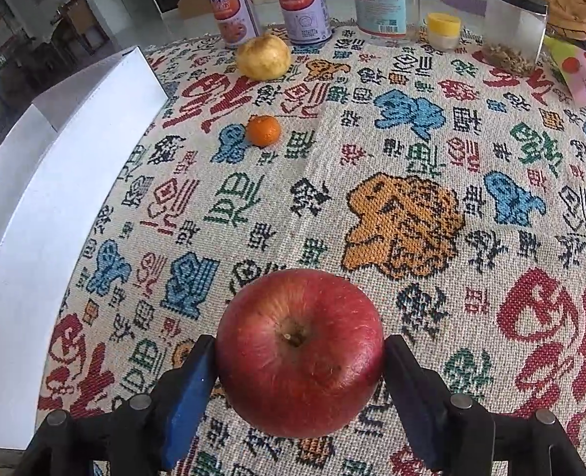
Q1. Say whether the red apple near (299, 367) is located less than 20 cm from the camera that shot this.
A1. Yes

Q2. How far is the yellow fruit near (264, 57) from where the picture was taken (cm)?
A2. 30.5 cm

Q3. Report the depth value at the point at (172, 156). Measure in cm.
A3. 30.7 cm

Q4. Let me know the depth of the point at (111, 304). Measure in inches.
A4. 9.2 in

